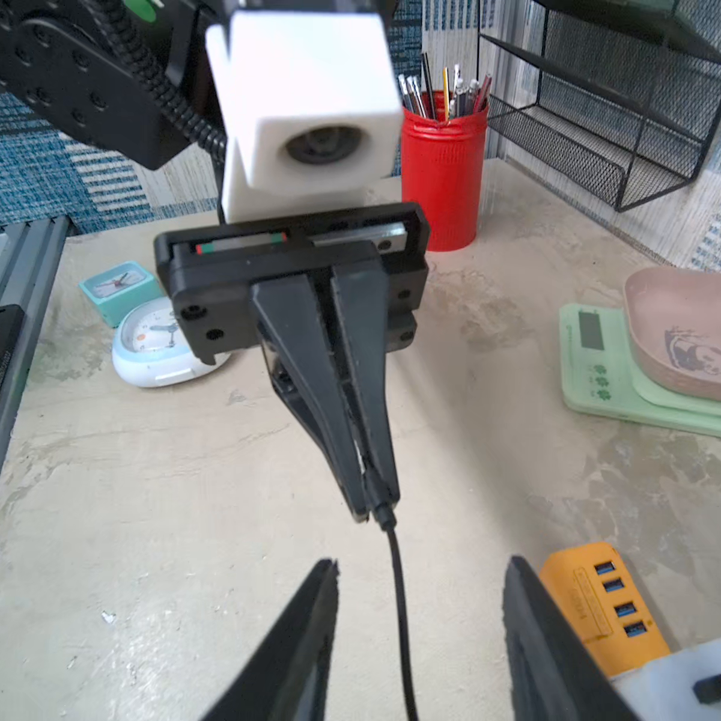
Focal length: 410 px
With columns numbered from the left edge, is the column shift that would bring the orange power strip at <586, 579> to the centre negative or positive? Negative
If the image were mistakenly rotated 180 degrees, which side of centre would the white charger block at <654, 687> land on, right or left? Left
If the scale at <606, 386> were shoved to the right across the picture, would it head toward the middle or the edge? The edge
